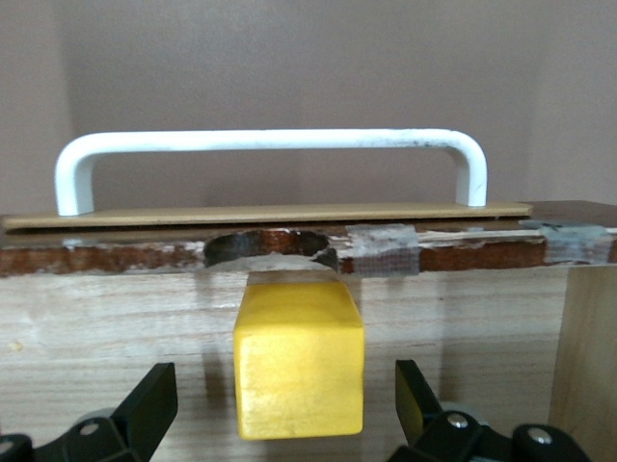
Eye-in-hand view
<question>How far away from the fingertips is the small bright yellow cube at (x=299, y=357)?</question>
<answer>About 3.1 centimeters straight-line.</answer>
